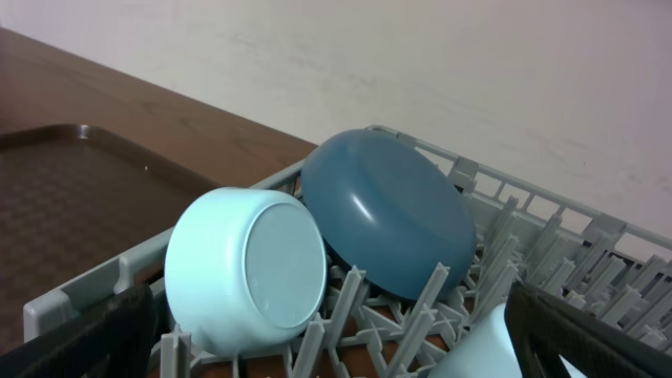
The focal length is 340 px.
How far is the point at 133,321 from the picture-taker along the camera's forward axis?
7.9 cm

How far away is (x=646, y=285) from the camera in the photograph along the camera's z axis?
0.42 m

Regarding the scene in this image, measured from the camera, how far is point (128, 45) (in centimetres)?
71.5

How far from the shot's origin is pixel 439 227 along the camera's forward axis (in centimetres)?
29.8

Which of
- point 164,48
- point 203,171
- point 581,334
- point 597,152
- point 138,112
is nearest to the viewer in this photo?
point 581,334

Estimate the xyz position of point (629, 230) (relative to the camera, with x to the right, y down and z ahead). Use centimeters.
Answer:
(37.1, 5.5, 42.2)

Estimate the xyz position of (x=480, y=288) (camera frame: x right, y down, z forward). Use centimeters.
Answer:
(15.9, 10.9, 36.6)

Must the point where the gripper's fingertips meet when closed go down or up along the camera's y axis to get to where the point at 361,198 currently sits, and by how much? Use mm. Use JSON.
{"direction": "up", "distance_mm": 25}

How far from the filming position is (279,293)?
20.9cm

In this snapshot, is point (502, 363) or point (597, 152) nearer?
point (502, 363)

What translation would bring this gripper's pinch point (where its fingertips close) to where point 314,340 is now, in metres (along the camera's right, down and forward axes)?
(-0.010, 0.051, 0.096)

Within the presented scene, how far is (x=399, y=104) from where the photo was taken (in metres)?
0.58

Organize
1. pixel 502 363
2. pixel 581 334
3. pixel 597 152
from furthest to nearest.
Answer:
pixel 597 152
pixel 502 363
pixel 581 334

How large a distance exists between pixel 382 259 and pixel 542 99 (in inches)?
16.36

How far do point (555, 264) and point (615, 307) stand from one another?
136mm

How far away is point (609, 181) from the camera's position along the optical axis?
523 millimetres

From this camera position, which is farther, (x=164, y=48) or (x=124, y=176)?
(x=164, y=48)

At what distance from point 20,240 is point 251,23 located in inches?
19.07

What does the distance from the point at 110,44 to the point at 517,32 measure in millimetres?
789

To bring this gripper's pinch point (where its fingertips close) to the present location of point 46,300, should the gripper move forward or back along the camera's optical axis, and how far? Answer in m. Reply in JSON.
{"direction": "forward", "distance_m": 0.058}

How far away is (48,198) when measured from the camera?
0.34 meters

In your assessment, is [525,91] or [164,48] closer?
[525,91]

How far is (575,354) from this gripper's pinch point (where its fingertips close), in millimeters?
56

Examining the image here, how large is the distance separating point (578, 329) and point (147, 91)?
2.542 ft

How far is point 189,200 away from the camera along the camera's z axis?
1.319ft

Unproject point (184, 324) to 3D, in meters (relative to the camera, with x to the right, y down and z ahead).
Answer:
(-0.086, 0.080, 0.196)

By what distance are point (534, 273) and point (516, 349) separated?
0.40m
